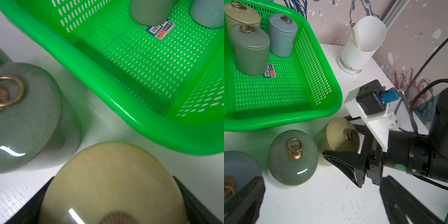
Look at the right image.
Question: How far should you strafe to line up with the small barcode label @ x=269, y=71 (m)?
Answer: 0.155 m to the left

Question: How far should you strafe to line up with the sage-green glazed cylindrical canister @ x=293, y=166 (m)?
Answer: 0.043 m to the left

Question: How far should you strafe to line up with the bright green perforated plastic basket @ x=262, y=124 (m)?
Answer: 0.091 m to the left

Question: How far should you strafe to line up with the cream glazed cylindrical canister @ x=340, y=135 (m)?
Answer: 0.033 m to the right

